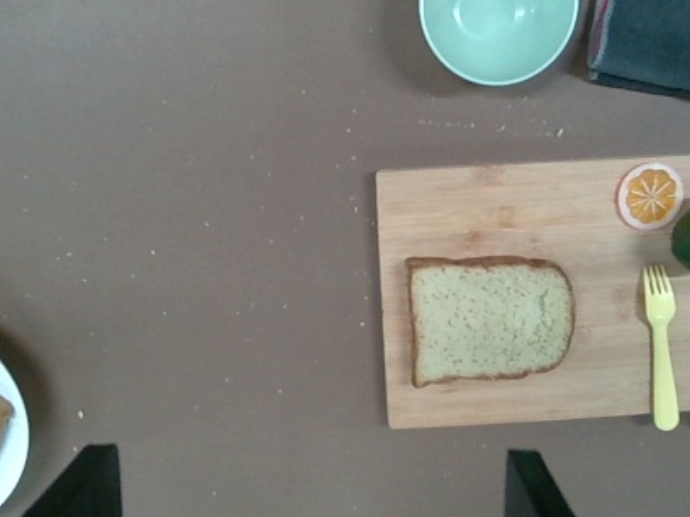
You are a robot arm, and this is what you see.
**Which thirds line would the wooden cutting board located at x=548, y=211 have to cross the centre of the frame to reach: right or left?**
Left

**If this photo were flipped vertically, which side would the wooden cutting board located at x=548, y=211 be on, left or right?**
Right

